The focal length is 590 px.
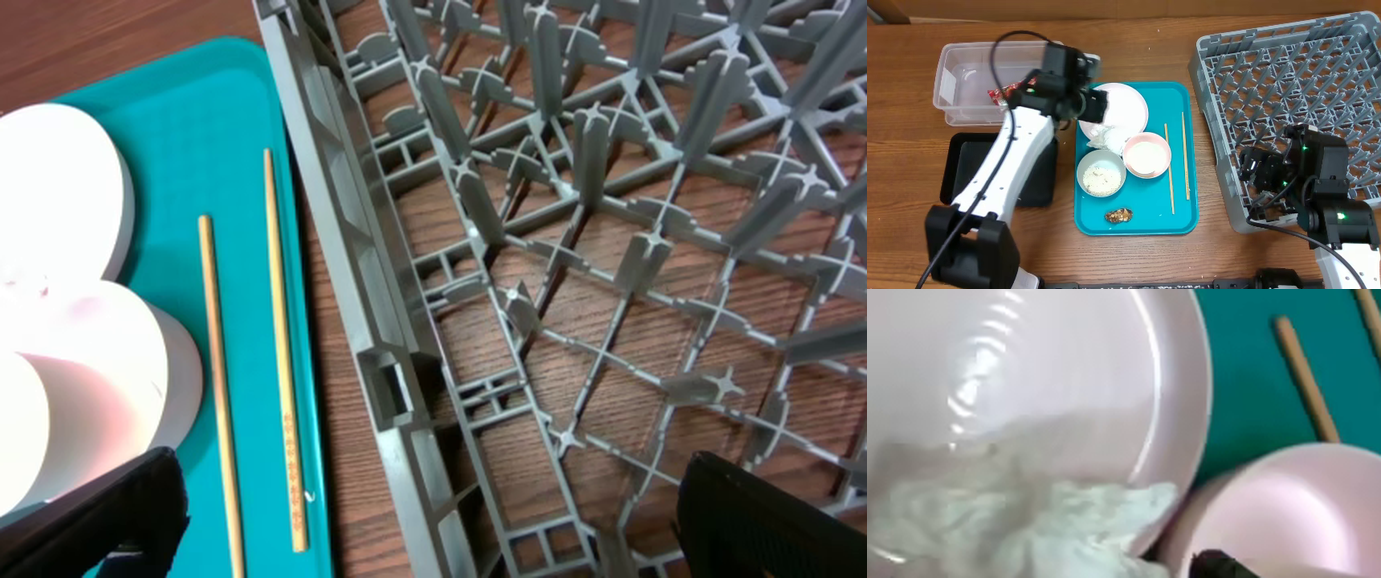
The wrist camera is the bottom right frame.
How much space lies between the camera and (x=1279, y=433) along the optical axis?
11.27 inches

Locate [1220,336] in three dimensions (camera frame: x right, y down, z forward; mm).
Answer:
(43, -45, 276)

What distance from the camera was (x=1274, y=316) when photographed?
11.22 inches

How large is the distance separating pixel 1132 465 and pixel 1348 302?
0.135 m

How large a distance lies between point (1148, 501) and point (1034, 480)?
0.046 m

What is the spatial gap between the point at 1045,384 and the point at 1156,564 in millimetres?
83

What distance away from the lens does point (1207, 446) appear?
27.4 centimetres

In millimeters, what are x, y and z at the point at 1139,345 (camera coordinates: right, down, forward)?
(6, -38, 256)

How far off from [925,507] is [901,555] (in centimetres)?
2.0

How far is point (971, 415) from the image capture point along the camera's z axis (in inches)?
9.21

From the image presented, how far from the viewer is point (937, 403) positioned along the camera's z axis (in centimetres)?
22.9

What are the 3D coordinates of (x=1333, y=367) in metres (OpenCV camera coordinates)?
(0.096, -0.032, 0.296)

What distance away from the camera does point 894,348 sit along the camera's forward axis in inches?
8.73

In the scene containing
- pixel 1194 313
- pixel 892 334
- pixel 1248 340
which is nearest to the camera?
pixel 892 334

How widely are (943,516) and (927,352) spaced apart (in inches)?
2.61

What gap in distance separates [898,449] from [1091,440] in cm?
8.0

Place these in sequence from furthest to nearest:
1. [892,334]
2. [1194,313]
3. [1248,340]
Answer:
1. [1248,340]
2. [1194,313]
3. [892,334]

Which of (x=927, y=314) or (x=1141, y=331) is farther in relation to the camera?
(x=1141, y=331)

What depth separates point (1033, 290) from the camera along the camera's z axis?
24.0 centimetres

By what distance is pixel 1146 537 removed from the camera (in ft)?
0.800

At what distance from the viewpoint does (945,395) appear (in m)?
0.230

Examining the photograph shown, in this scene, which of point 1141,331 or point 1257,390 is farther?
point 1257,390
